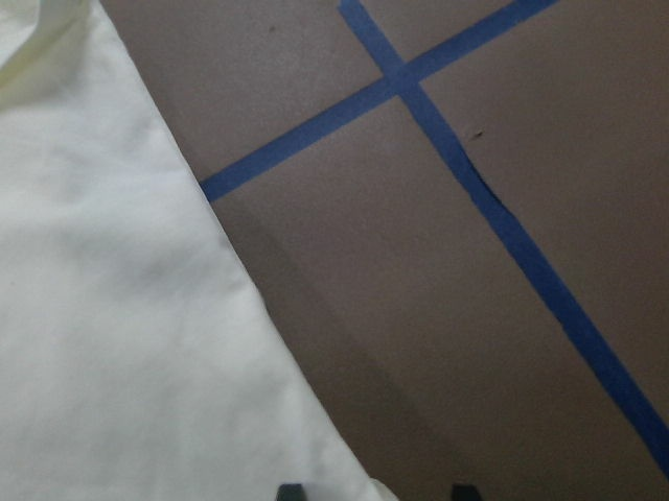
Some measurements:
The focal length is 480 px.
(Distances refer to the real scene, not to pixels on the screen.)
Operator: Work out how far the spot at pixel (364, 40) is from the spot at pixel (238, 313).
Robot: approximately 125 millimeters
Operator: depth of the spot at pixel (435, 394)
Robot: approximately 169 millimeters
Operator: Between the spot at pixel (382, 376) and the spot at pixel (346, 20), which is nearer the lens?
Robot: the spot at pixel (382, 376)
